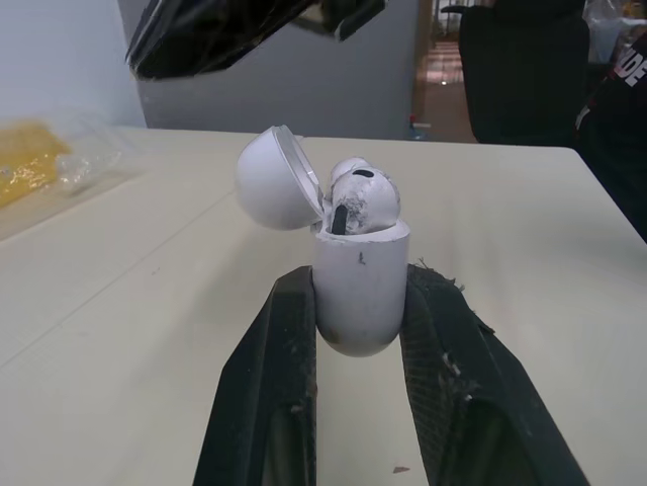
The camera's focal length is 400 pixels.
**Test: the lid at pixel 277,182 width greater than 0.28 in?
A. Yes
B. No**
A

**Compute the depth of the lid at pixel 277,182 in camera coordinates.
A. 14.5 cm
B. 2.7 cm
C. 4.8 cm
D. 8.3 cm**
D

